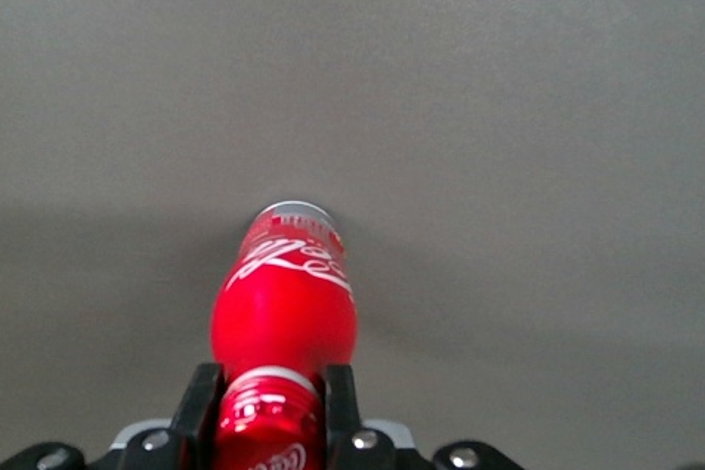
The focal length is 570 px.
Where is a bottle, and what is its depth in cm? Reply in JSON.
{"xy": [284, 324], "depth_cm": 15.9}
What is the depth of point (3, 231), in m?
0.307
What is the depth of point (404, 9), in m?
0.285
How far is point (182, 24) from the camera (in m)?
0.288
